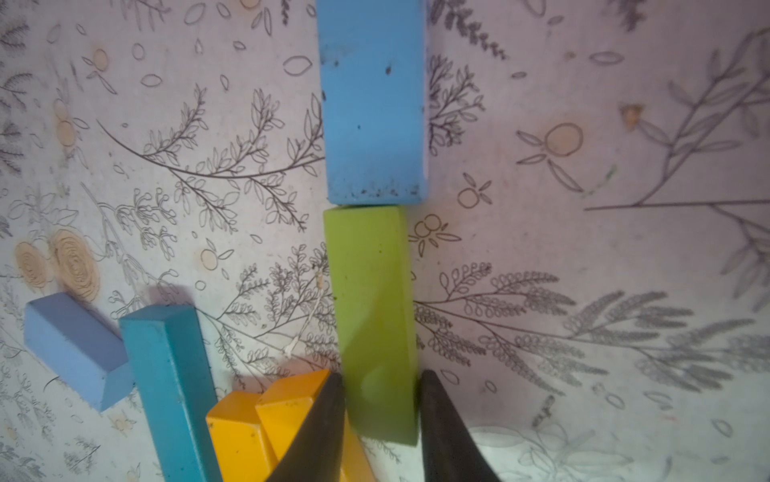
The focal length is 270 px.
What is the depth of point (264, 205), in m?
0.104
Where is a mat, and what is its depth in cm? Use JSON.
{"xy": [584, 258], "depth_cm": 7.6}
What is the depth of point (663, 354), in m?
0.075
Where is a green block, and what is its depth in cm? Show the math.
Position in the image: (367, 292)
Edges: (363, 207), (385, 440)
Size in the image = √((385 − 363)² + (440 − 207)²) = 234 px
Actual size ≈ 7.1 cm
Distance = focal length × actual size ÷ size in the image = 270 × 7.1 ÷ 234 = 8.2 cm
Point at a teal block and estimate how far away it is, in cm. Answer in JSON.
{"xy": [166, 375], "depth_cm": 11.8}
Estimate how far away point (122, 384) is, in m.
0.144
